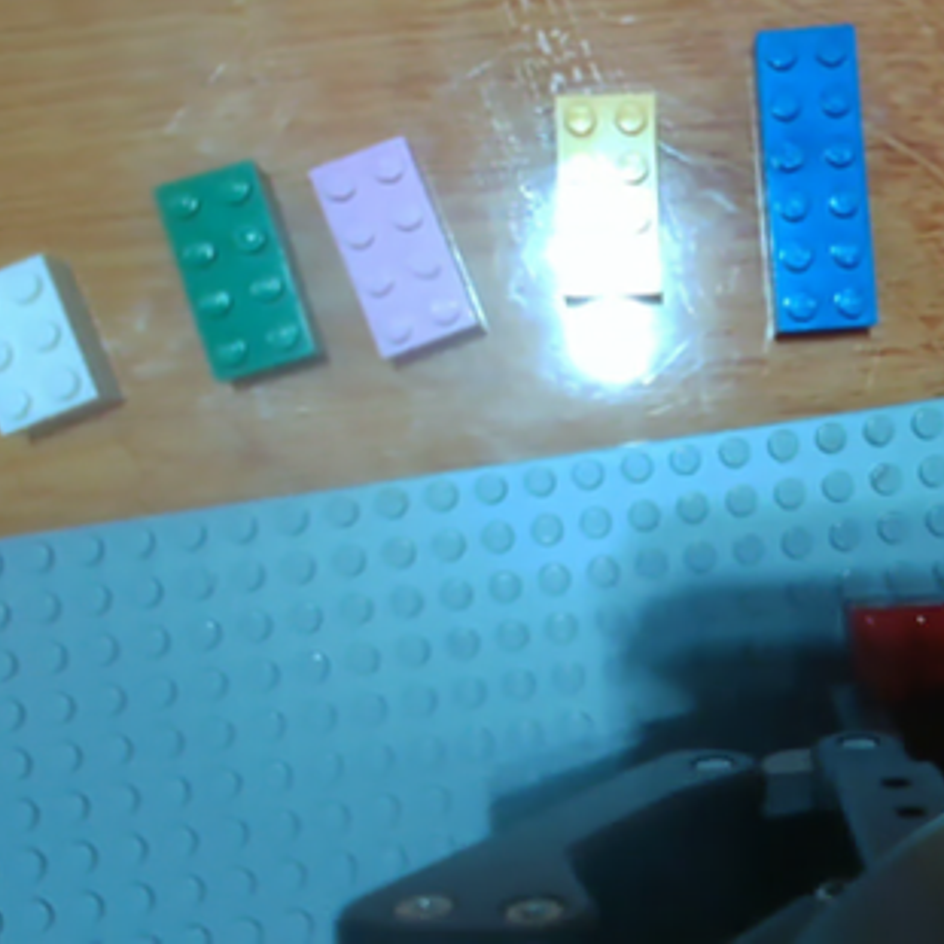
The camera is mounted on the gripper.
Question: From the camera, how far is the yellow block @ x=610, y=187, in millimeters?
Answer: 220 millimeters

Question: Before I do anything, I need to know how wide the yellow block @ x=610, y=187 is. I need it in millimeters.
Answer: 16 millimeters

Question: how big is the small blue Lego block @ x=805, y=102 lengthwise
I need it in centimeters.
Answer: 4.8 centimeters

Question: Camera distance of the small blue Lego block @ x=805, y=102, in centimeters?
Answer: 22.1 centimeters

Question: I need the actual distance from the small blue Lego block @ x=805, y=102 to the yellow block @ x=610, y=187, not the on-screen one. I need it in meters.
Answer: 0.034 meters

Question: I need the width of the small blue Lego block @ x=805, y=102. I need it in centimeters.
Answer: 1.6 centimeters

